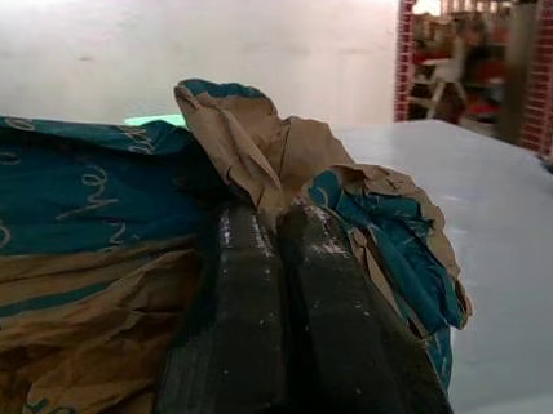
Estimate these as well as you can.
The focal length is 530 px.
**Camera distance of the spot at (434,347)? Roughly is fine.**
114 millimeters

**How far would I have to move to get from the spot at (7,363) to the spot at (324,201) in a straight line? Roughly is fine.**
75 millimeters

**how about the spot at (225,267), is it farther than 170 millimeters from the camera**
Nope

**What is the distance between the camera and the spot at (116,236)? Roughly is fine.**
106 millimeters

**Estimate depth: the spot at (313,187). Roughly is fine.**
120 millimeters

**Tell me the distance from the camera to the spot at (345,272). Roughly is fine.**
71 millimeters

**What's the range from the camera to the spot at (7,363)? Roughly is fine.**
86 millimeters

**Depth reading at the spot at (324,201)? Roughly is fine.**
126 millimeters

